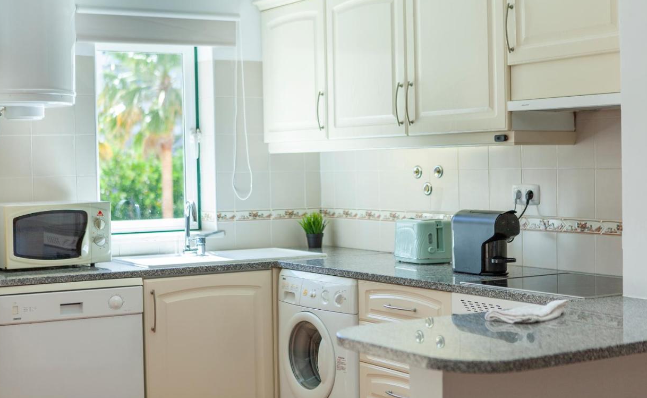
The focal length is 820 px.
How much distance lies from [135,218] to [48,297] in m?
0.95

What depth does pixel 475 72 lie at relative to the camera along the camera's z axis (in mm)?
3069

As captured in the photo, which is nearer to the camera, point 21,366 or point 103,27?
point 21,366

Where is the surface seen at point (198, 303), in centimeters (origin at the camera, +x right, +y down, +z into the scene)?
(-55, 46, 361)

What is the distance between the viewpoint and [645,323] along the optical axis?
2038mm

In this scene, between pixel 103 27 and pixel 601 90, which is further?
pixel 103 27

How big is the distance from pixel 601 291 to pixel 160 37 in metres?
2.49

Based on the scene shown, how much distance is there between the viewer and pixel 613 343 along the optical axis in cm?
181

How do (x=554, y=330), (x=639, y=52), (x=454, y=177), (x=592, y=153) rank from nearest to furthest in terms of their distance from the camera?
(x=554, y=330)
(x=639, y=52)
(x=592, y=153)
(x=454, y=177)

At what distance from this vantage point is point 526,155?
130 inches

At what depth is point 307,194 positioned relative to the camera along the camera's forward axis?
452 centimetres

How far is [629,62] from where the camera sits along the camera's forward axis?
2.42m

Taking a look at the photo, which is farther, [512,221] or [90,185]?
[90,185]

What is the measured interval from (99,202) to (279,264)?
85 centimetres

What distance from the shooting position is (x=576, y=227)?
3113 mm

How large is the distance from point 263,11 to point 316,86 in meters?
0.62

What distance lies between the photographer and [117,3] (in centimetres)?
398

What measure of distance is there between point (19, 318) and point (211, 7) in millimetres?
1855

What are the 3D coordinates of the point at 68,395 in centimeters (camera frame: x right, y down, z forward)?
(-104, 80, 334)

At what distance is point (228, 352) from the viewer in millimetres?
3695

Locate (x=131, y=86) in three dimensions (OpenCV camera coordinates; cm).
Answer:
(-98, -57, 415)

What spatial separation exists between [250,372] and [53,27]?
1.74 metres

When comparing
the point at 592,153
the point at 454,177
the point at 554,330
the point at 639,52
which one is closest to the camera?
the point at 554,330
